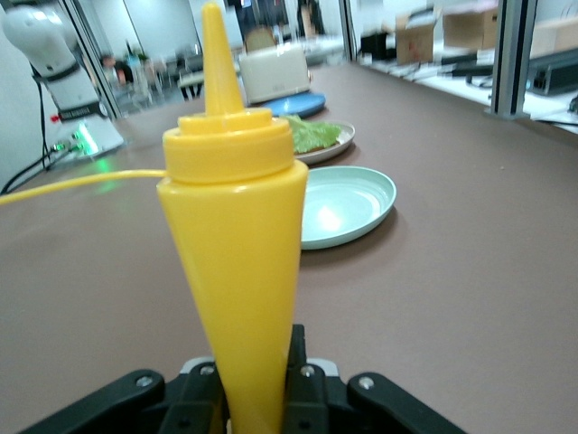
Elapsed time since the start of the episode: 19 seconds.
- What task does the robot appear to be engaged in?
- Preparing food, possibly a sandwich
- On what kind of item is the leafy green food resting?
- On a plate
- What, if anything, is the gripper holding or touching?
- The gripper appears to be holding a yellow squeeze bottle.
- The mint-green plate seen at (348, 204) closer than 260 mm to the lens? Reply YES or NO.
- NO
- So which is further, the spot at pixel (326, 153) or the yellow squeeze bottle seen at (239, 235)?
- The spot at pixel (326, 153)
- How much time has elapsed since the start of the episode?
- 19 seconds
